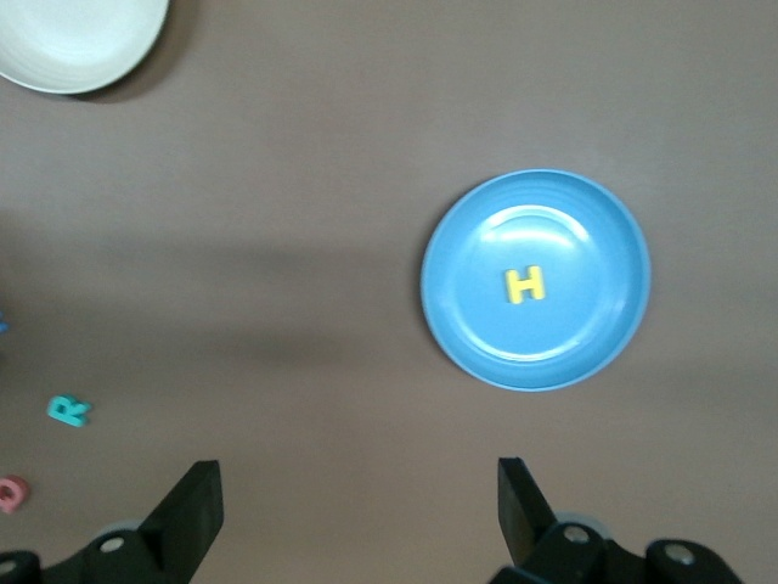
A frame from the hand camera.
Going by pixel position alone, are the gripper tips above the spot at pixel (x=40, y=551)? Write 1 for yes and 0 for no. 1
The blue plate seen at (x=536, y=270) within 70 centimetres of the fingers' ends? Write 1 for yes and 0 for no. 1
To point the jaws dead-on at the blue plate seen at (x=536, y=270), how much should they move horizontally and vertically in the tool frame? right: 14.5 centimetres, up: 5.0 centimetres
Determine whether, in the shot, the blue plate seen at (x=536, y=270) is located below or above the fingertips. above
